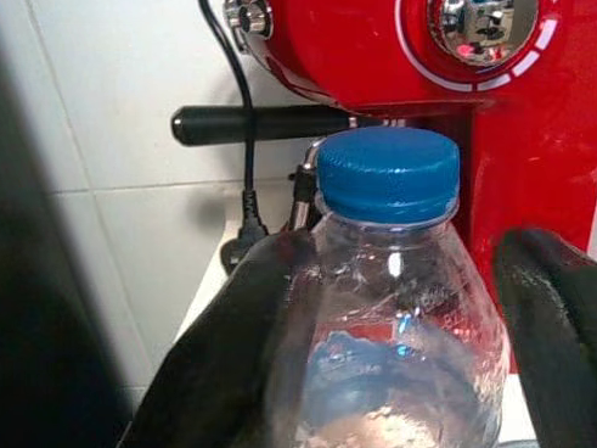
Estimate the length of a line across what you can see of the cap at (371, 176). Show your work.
Real size ≈ 3.0 cm
Endpoints: (317, 176), (458, 176)
Size in the image = 458 − 317 = 141 px
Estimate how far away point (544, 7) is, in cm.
21.7
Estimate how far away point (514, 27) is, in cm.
20.9
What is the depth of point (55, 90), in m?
0.451
